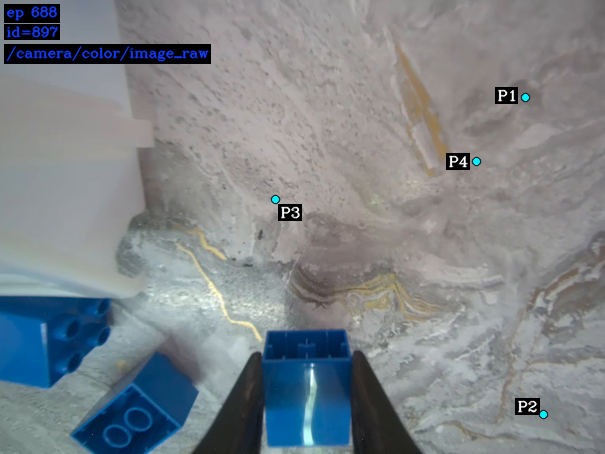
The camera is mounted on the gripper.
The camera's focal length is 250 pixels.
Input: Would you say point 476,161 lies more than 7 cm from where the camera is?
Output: yes
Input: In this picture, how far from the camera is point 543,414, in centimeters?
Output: 14.4 cm
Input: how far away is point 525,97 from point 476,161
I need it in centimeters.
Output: 2.9 cm
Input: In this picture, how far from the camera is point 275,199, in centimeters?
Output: 11.7 cm
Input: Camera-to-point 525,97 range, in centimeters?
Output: 10.3 cm
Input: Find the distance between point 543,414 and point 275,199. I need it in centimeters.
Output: 18.7 cm
